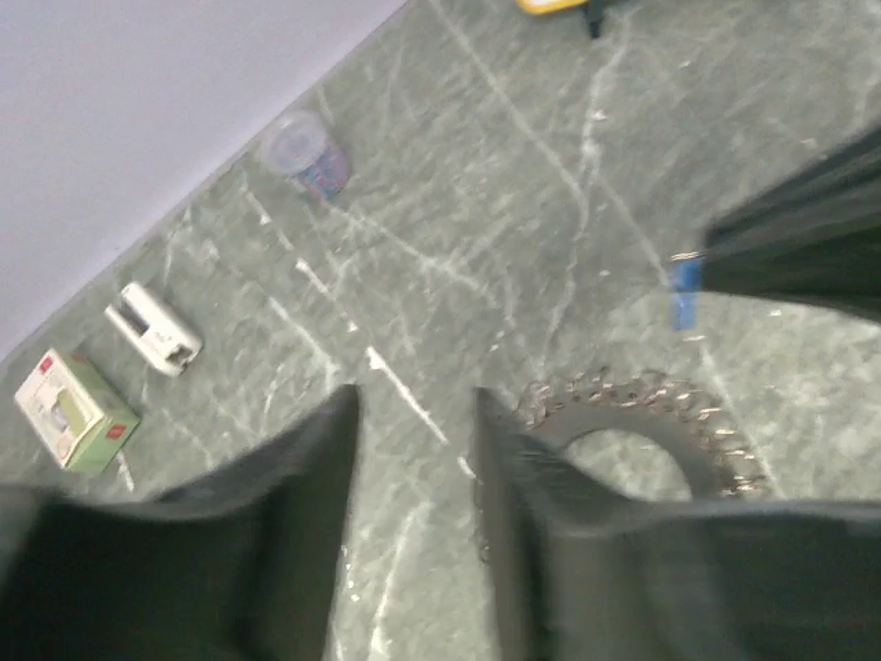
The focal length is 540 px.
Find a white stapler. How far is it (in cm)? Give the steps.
Pixel: (167, 343)
Edge pixels: (135, 347), (171, 311)
Size in pixels = √((171 − 135)² + (347 − 311)²) = 51 px
Real size ≈ 4.2 cm
Distance from the camera = focal length × real size / size in pixels = 540 × 4.2 / 51 = 44.5 cm
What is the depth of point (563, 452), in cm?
34.3
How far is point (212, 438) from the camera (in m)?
0.43
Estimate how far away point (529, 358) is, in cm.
37.3
